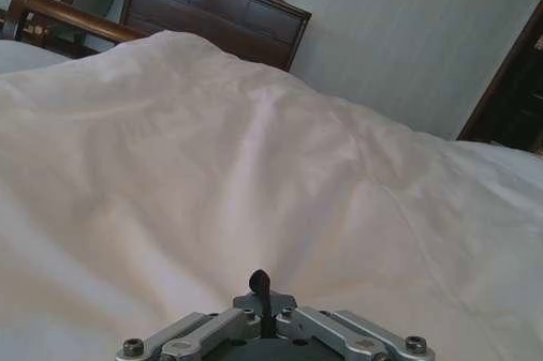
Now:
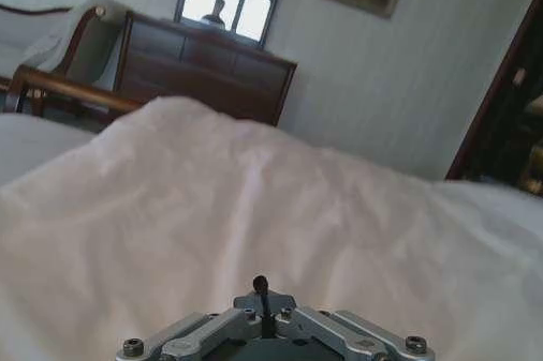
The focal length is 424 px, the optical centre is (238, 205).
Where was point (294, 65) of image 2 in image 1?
[308, 15]
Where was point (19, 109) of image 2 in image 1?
[18, 38]
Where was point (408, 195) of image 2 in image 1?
[422, 146]
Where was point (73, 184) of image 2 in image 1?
[73, 86]
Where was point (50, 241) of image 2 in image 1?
[45, 131]
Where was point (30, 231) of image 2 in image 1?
[23, 119]
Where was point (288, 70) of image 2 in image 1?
[301, 19]
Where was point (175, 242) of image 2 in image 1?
[182, 153]
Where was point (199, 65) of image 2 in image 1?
[208, 10]
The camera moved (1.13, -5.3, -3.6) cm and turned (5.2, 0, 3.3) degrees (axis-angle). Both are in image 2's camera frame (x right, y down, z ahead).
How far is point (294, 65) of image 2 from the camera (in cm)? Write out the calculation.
Match in image 1: (308, 15)
Lens distortion: small
Without the rotation = (308, 15) rotated by (-5.2, 0, -3.3) degrees = (296, 56)
Shift in y = 56 - 65 = -9 px, too small to triangulate
Estimated depth ≈ 283.8 cm
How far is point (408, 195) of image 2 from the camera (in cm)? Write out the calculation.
Match in image 1: (422, 146)
Lens distortion: small
Without the rotation = (422, 146) rotated by (-5.2, 0, -3.3) degrees = (418, 174)
Shift in y = 174 - 195 = -21 px
Pixels from centre = 174 - 205 = -31 px
Depth = (focal length * move down - pixels from centre * move ahead) / shift = (424 * (-5.3) - (-31) * (-3.6)) / (-21) = (-2247.2 - 111.6) / (-21) = -2358.8 / (-21) = 112.3 cm
